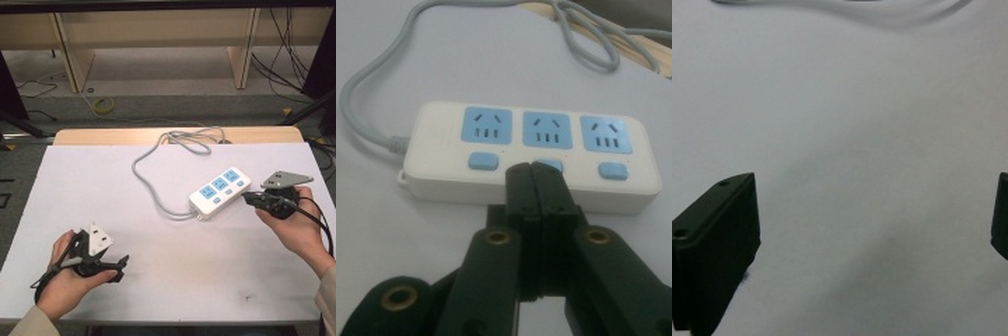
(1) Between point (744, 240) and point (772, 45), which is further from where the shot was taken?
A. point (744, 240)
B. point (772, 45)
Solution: B.
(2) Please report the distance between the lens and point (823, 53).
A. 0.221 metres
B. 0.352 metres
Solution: A.
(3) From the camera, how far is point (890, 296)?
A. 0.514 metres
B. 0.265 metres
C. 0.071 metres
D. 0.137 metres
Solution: D.
